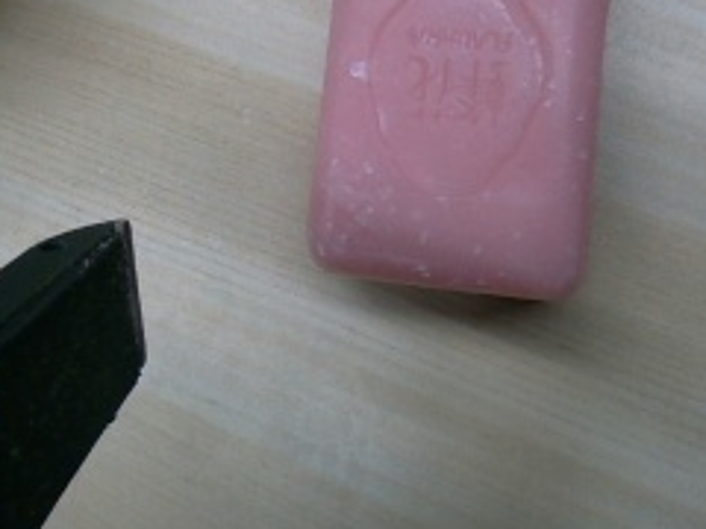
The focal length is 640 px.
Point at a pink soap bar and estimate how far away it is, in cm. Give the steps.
Location: (451, 186)
Edges: (328, 77), (595, 99)
Size in pixels = √((595 - 328)² + (99 - 77)²) = 268 px
True size ≈ 4.9 cm
Depth = focal length · true size / size in pixels = 640 · 4.9 / 268 = 11.7 cm
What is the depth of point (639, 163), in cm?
14.0
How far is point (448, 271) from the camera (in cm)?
11.7
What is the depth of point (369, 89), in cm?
11.9
